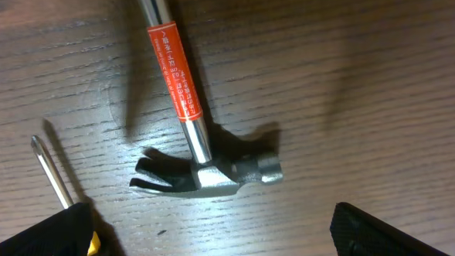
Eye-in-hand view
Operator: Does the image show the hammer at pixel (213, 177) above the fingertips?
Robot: yes
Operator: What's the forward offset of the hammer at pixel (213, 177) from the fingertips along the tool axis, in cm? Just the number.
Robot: 1.7
